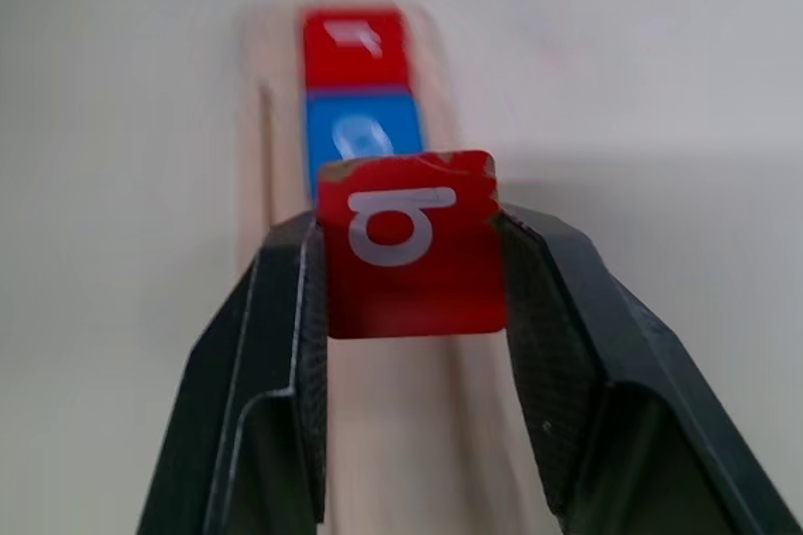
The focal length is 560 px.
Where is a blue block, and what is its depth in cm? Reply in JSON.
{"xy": [349, 127], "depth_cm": 14.5}
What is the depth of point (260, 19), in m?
0.167
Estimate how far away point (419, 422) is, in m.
0.122
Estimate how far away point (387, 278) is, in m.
0.094
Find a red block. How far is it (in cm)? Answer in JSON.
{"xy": [408, 220], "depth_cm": 9.4}
